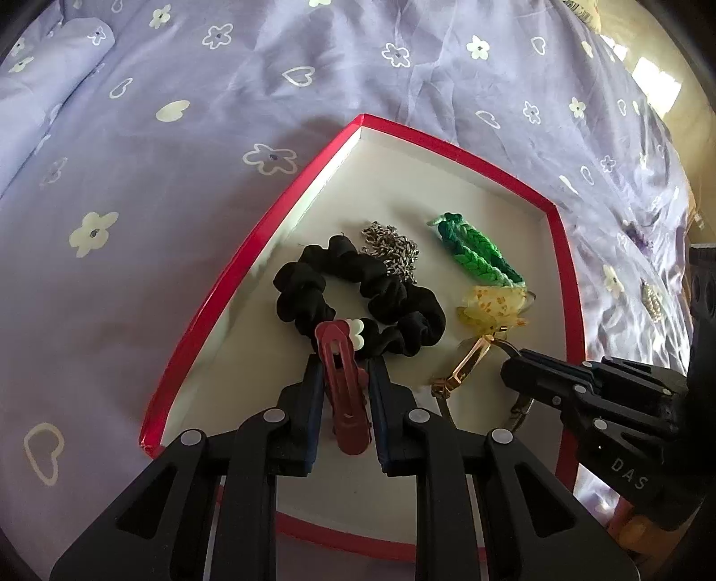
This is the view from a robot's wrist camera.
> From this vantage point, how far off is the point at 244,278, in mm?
The camera is 129 millimetres from the point at 244,278.
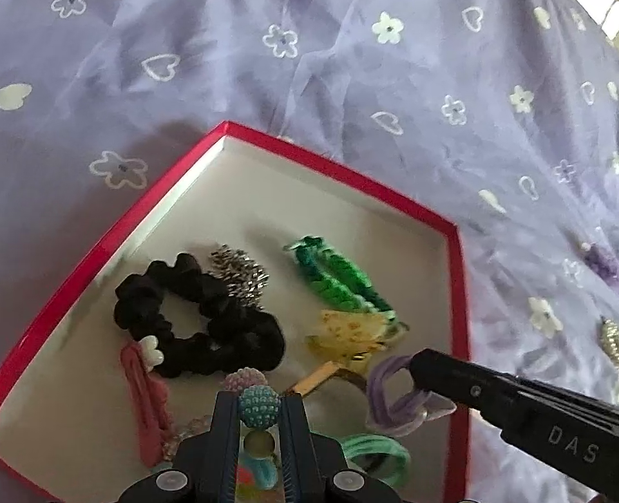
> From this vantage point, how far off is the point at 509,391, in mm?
The camera is 133 millimetres from the point at 509,391.
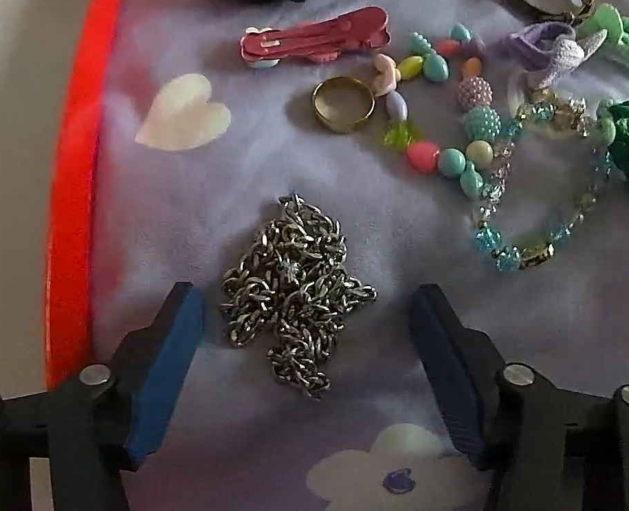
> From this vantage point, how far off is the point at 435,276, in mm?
The camera is 122 millimetres from the point at 435,276.
